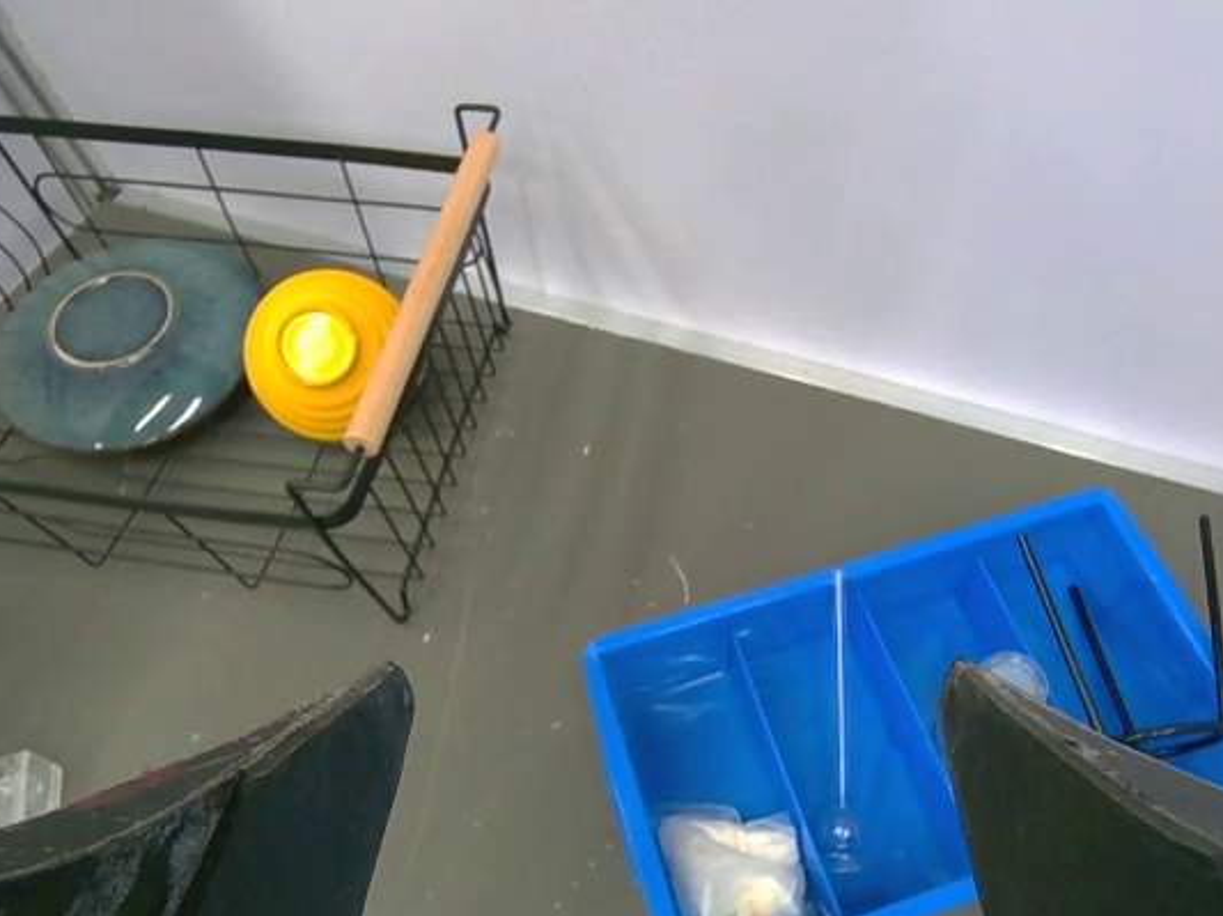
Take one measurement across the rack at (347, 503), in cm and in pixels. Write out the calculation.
Real size ≈ 33.6 cm
Edge pixels: (234, 580), (238, 135)
Size in pixels = √((238 − 234)² + (580 − 135)²) = 445 px
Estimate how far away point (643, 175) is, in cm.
65.1
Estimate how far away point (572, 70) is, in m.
0.598
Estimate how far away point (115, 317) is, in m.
0.685
